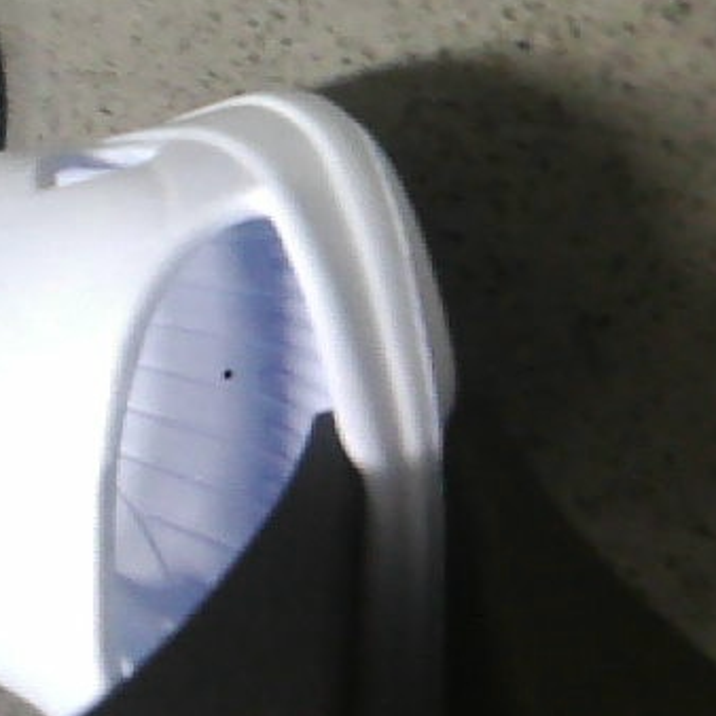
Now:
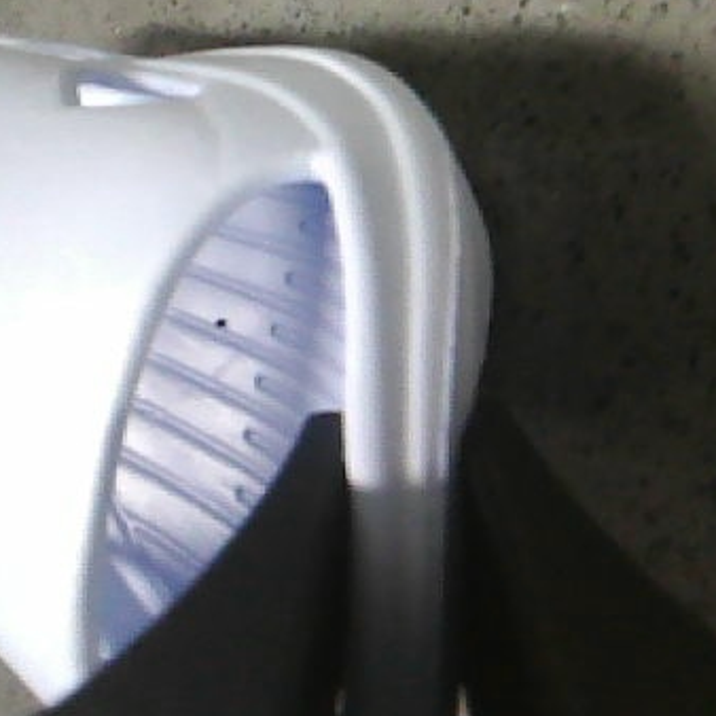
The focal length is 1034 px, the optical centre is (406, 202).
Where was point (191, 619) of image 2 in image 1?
on the gripper
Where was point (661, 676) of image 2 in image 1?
on the gripper
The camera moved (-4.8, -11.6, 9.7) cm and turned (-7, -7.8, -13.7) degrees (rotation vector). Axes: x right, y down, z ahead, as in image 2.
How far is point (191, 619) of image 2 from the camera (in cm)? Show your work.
In image 1: it moves with the camera, so can't triangulate
Depth ≈ 7.5 cm
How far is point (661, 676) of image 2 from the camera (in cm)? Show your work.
In image 1: it moves with the camera, so can't triangulate
Depth ≈ 6.5 cm
